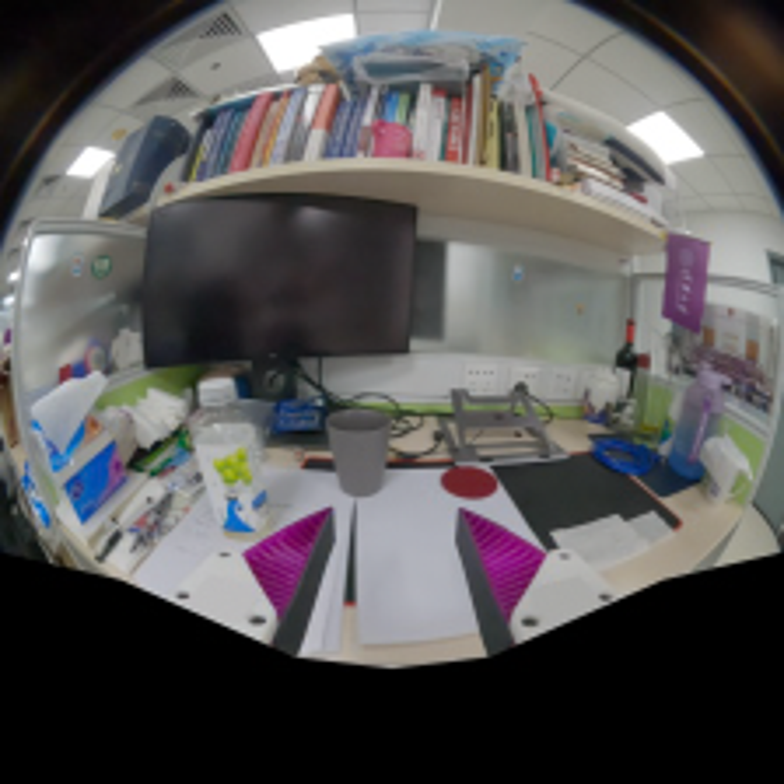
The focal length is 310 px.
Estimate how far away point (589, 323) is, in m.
0.697
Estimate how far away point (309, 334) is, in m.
0.557
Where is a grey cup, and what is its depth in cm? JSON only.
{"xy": [358, 439], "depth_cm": 35.7}
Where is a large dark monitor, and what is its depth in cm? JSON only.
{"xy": [239, 274], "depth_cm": 47.4}
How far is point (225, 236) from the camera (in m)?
0.439
